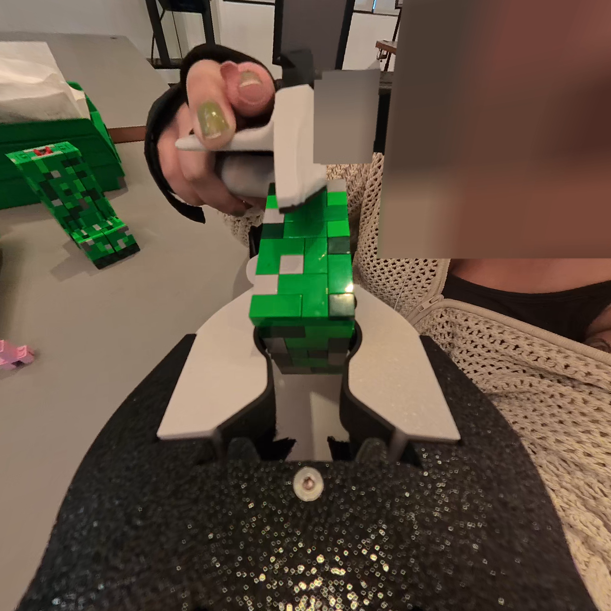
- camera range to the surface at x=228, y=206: 7in
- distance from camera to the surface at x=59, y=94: 15in
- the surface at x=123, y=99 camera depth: 30in
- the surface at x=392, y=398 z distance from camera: 3in
